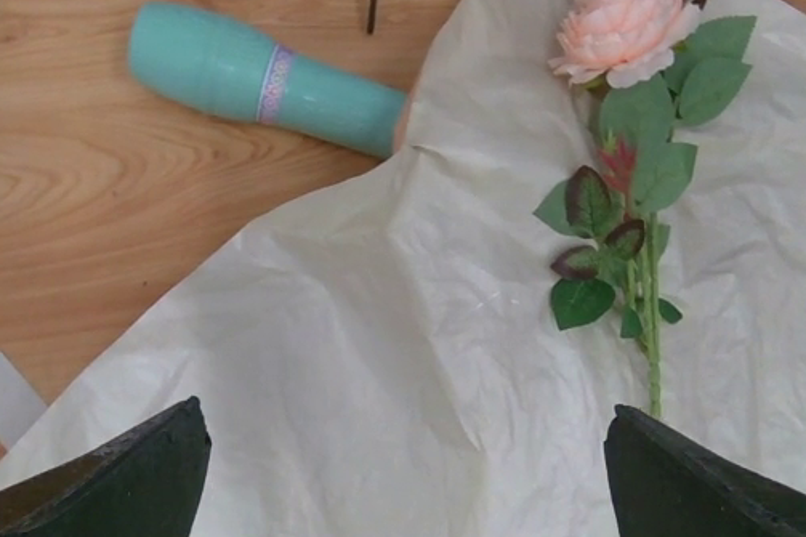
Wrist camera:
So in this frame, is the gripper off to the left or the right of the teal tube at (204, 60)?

right

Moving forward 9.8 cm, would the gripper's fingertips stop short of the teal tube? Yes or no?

Yes

